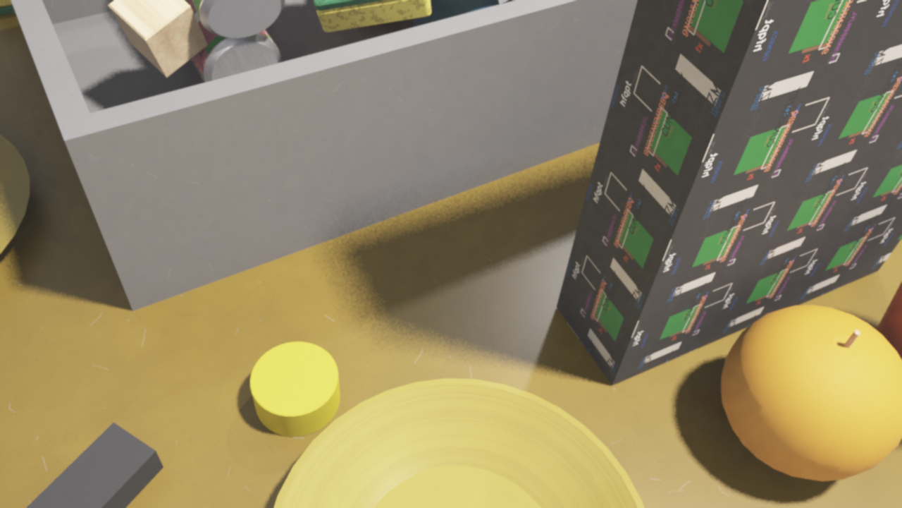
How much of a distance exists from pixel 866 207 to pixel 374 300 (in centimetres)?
26.0

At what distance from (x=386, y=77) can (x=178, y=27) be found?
155 millimetres

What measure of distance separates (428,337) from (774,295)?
0.616 ft

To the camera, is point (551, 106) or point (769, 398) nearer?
point (769, 398)

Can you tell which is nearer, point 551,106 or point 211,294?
point 211,294

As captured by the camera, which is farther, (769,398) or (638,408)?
(638,408)

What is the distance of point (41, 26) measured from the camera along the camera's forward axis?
388 mm

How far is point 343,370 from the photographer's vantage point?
0.41 metres

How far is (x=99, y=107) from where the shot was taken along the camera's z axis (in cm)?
52.8

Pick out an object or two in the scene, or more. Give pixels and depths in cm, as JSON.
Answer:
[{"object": "block", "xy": [161, 30], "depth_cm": 46.3}]

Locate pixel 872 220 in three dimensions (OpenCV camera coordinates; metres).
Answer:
(0.221, -0.018, 0.414)

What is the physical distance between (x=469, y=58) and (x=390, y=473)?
217 millimetres

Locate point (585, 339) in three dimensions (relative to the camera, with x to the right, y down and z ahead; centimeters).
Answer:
(7.2, 4.6, 42.4)

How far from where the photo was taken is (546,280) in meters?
0.46

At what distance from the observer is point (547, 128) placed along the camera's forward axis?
0.50 m

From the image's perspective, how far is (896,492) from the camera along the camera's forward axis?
38.2cm

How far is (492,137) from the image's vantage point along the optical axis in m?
0.48

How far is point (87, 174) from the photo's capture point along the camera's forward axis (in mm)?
352
